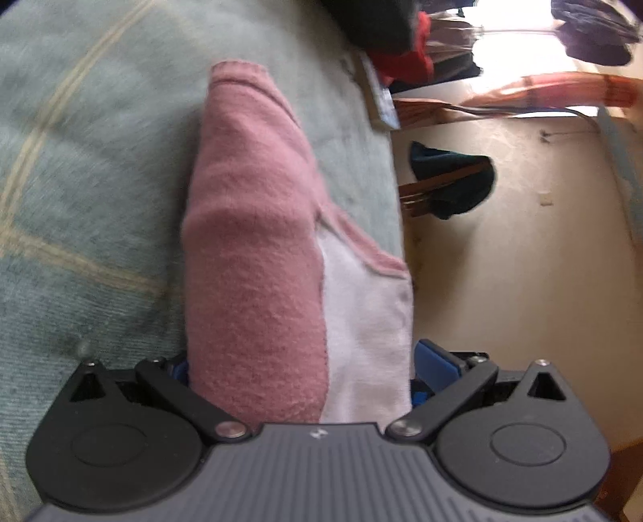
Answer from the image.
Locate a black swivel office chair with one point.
I can't see the black swivel office chair here.
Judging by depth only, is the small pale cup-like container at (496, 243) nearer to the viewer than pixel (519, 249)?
I don't see a small pale cup-like container.
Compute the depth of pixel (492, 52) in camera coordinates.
Roughly 1647 millimeters from the viewpoint.
